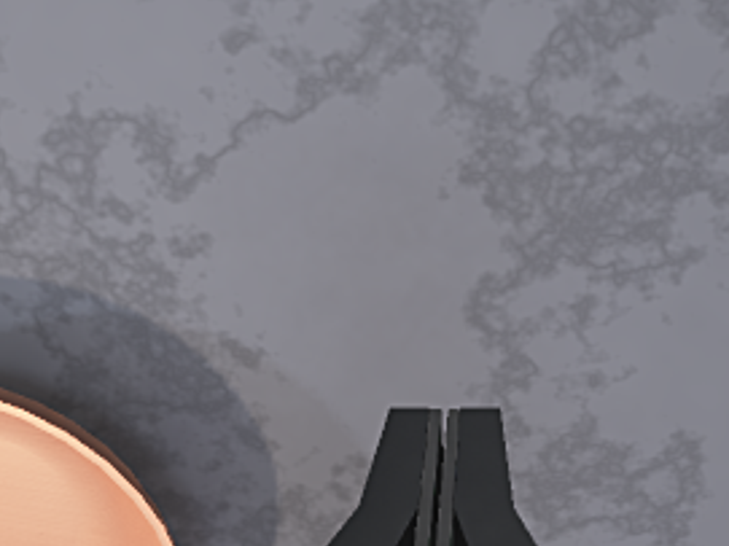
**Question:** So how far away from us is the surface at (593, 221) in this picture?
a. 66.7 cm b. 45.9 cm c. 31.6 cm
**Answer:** c.

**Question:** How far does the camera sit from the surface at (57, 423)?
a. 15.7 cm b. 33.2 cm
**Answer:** b.

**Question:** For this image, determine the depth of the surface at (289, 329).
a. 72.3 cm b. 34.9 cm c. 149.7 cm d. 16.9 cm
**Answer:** b.

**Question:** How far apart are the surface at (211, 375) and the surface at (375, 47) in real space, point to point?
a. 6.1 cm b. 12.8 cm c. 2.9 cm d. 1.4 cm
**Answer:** b.

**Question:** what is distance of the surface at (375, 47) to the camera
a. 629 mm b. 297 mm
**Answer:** b.

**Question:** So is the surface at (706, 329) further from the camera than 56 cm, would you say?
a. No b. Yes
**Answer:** a.

